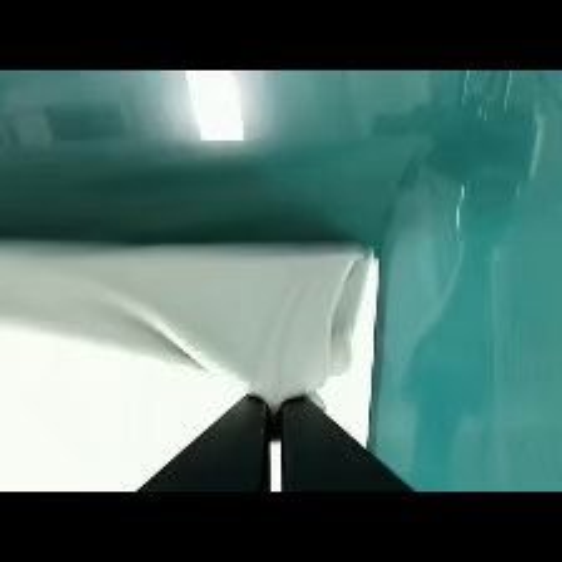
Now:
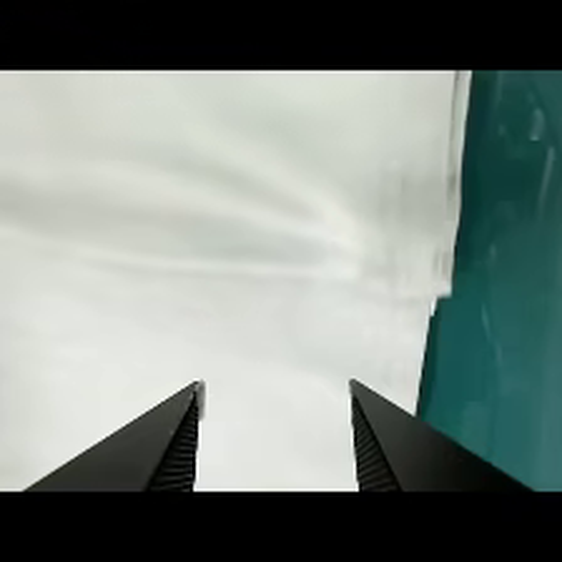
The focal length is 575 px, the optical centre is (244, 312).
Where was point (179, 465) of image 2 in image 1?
on the gripper
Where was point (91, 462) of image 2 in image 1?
on the gripper
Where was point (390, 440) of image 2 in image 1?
on the gripper
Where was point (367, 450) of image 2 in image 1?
on the gripper
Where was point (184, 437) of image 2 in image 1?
on the gripper
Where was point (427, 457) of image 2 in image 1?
on the gripper
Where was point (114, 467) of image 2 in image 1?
on the gripper
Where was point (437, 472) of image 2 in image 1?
on the gripper
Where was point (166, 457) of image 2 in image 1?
on the gripper
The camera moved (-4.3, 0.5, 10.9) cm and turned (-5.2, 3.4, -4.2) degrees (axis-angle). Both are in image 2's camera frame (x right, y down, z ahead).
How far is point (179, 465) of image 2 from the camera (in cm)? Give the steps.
In image 1: it moves with the camera, so can't triangulate
Depth by eye ≈ 13.9 cm
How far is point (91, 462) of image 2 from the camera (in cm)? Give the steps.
In image 1: it moves with the camera, so can't triangulate
Depth by eye ≈ 11.3 cm
